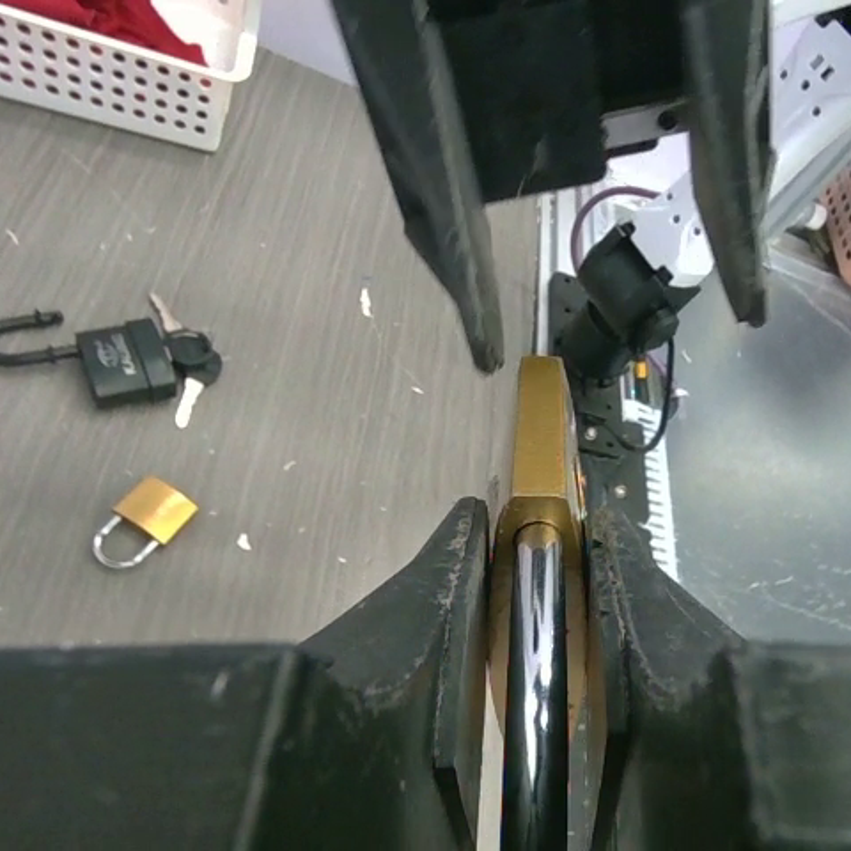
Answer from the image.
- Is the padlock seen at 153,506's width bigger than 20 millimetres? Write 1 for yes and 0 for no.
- 1
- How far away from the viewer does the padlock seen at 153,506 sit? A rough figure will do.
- 0.46 metres.
